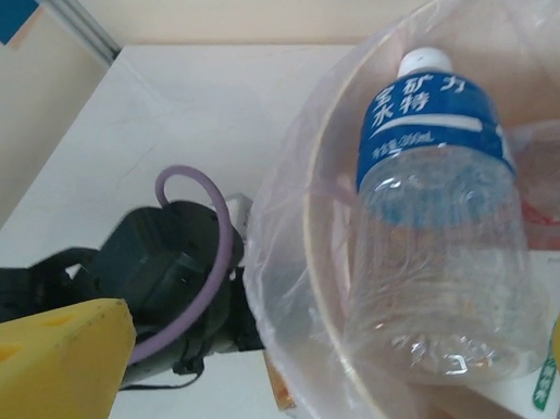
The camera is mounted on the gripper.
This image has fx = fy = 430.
From the camera's view, does the thin plastic liner at <278, 267> sit left or right of the gripper?
Left.
Say right or left: where are the gripper jaws relative to the blue label at <434, 126> in the photo?
Left.
Which way, up or down in the image, would the blue label at <434, 126> have to slide to end up at the thin plastic liner at <278, 267>?
Down.
